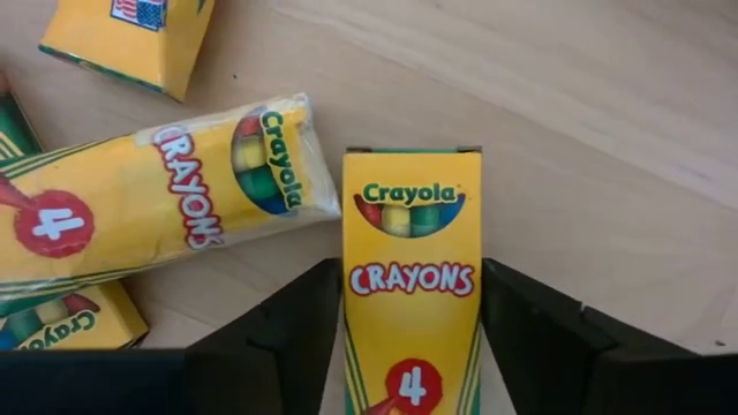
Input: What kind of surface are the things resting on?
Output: A light wooden surface
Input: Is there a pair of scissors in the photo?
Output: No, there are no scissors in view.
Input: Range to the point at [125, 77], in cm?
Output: 8.6
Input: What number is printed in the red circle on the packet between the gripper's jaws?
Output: The number 4
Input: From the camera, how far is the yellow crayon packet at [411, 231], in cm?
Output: 9.3
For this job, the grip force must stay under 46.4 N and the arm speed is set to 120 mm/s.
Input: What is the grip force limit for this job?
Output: The grip force limit is 46.4 N.
